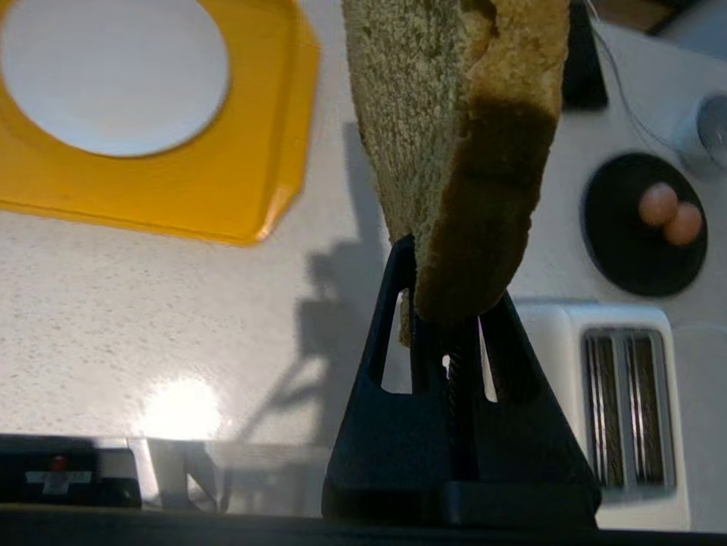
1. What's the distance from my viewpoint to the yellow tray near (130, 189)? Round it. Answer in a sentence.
From the lens, the yellow tray near (130, 189) is about 48 centimetres away.
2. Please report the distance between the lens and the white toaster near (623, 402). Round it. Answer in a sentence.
The range from the camera to the white toaster near (623, 402) is 41 centimetres.
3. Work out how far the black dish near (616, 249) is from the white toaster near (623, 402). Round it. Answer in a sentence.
The real-world distance between the black dish near (616, 249) and the white toaster near (623, 402) is approximately 23 centimetres.
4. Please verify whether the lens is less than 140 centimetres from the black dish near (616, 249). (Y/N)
Y.
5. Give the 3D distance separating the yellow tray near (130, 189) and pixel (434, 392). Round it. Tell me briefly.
Straight-line distance, the yellow tray near (130, 189) to pixel (434, 392): 48 centimetres.
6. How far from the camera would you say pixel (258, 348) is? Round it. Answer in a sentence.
In camera coordinates, pixel (258, 348) has a depth of 50 centimetres.
